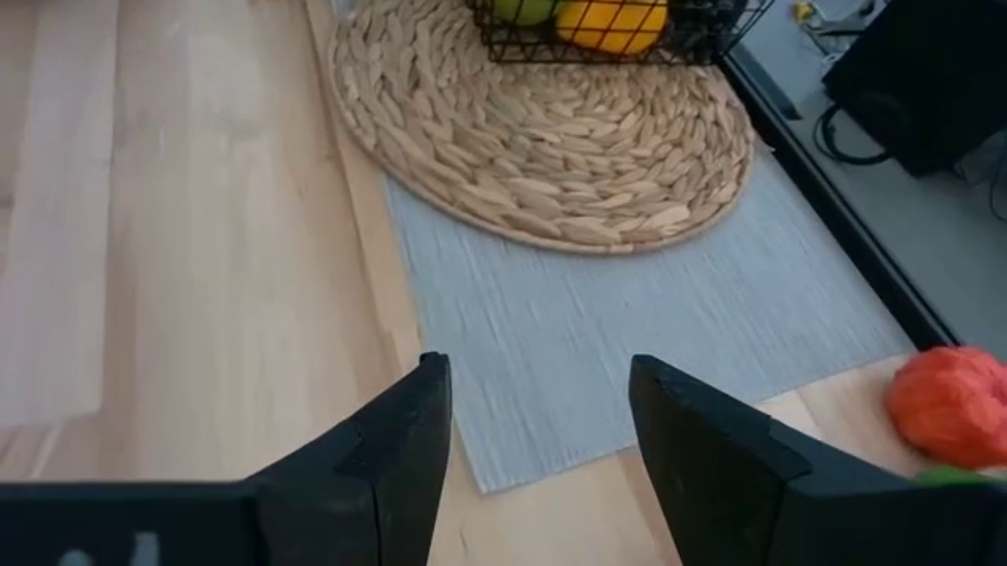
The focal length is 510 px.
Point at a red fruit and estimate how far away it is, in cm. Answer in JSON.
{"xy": [946, 400], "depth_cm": 31.0}
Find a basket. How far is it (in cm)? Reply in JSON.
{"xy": [669, 32], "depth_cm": 47.5}
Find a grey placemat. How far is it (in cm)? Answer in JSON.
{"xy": [749, 304], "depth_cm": 37.1}
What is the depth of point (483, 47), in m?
0.44
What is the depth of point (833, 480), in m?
0.06
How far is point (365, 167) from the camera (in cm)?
35.7
